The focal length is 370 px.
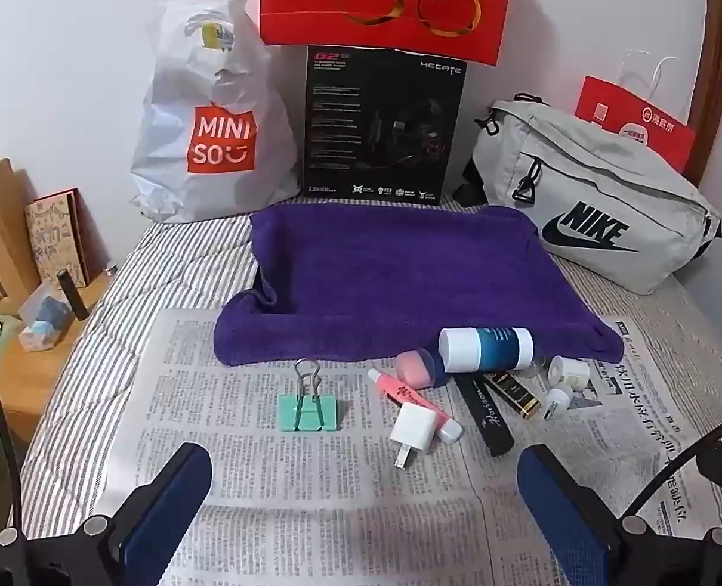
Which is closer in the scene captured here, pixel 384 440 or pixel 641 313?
pixel 384 440

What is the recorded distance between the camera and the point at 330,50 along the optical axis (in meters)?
0.40

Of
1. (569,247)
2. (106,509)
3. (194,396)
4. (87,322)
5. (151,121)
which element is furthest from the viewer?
(569,247)

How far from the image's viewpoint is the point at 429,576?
0.551 feet

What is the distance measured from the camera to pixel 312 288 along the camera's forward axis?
0.37 meters

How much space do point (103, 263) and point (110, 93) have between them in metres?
0.38

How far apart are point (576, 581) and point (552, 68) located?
0.69m

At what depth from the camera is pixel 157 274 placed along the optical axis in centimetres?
38.9

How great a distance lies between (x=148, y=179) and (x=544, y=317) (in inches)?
21.01

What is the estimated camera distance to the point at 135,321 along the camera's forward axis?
32.9 centimetres

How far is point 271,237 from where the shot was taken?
39.0 centimetres

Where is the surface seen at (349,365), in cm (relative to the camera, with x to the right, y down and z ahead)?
(-0.9, 6.1, 30.5)

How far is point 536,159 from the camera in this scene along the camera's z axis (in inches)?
17.00

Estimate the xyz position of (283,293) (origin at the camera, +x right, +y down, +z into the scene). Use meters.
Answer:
(-0.077, 0.000, 0.356)

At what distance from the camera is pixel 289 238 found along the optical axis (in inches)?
16.68

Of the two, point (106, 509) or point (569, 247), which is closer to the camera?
point (106, 509)

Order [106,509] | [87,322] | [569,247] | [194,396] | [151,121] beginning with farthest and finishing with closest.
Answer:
[569,247], [151,121], [87,322], [194,396], [106,509]

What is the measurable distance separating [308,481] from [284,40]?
48.8 centimetres

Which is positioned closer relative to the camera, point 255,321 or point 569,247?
point 255,321

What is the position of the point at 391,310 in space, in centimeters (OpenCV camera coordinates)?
(3.0, 1.7, 35.4)

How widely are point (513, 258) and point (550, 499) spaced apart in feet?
1.36

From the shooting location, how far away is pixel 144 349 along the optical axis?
0.30 meters

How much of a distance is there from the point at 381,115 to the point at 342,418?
15.60 inches
